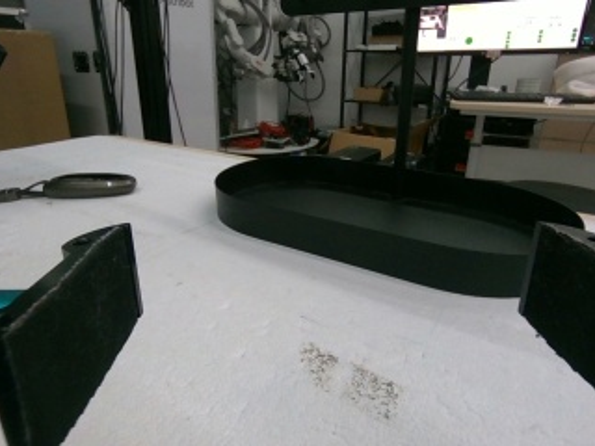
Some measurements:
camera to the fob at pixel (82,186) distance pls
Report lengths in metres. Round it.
0.40 metres
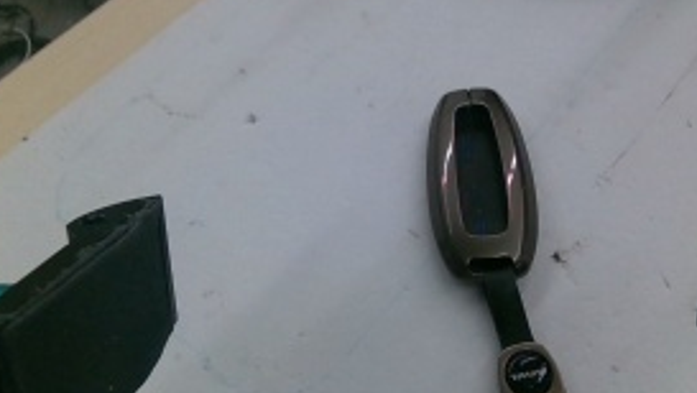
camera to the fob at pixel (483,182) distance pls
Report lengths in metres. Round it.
0.22 metres
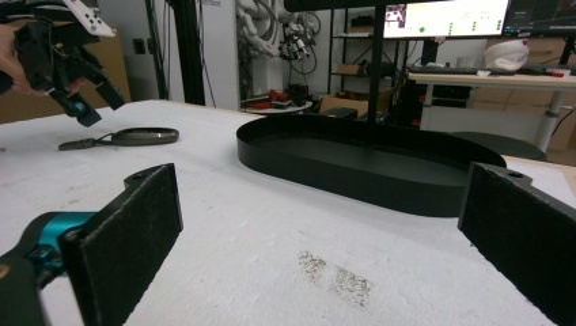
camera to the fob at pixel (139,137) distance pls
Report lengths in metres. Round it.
0.41 metres
